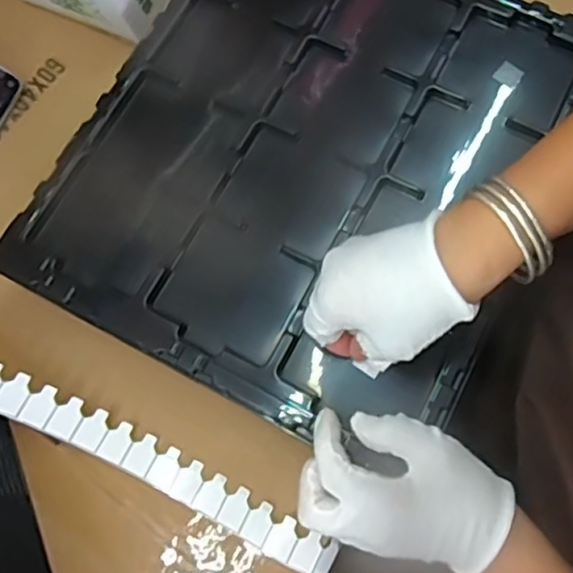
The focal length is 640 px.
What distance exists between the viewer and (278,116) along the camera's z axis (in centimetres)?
48.4

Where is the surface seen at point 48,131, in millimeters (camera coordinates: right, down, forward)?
(-209, -141, 584)

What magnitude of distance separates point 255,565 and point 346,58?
38.2 cm

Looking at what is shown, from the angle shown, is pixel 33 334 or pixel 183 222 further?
pixel 33 334

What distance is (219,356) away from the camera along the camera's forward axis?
452 millimetres

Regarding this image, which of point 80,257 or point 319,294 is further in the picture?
point 80,257

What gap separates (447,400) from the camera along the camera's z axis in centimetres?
41.8

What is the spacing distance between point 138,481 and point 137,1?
1.288ft

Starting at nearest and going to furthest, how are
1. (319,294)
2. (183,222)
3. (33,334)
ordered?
(319,294) < (183,222) < (33,334)

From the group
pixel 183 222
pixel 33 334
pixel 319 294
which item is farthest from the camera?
pixel 33 334

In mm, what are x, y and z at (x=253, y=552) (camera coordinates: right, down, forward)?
(-20, 186, 483)

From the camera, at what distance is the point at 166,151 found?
0.491 m

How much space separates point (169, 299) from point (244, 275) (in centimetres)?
5.6

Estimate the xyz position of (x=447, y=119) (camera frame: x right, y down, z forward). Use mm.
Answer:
(124, -129, 469)

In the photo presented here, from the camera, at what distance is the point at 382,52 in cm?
48.2

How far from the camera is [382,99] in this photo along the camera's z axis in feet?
1.558

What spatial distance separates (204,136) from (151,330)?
150mm

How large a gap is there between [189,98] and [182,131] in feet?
0.096

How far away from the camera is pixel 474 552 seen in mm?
398

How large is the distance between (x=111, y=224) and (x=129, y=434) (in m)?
0.156

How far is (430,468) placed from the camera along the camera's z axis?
38.8cm

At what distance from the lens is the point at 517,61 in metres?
0.467
